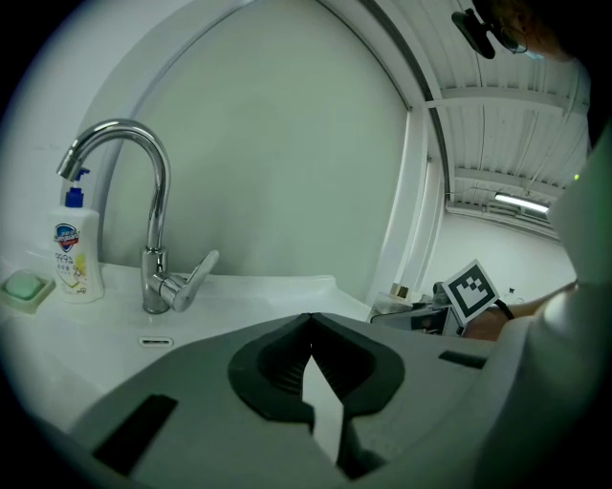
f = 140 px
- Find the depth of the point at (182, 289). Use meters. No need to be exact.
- 0.14 m, roughly.
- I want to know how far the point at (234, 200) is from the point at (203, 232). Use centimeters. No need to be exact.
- Around 12 cm.
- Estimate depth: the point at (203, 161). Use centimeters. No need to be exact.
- It's 28 cm away.
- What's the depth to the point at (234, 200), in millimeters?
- Roughly 357 mm from the viewpoint.
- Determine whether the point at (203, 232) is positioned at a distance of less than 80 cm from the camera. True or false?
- True.
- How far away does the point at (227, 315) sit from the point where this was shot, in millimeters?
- It's roughly 223 mm from the lens.
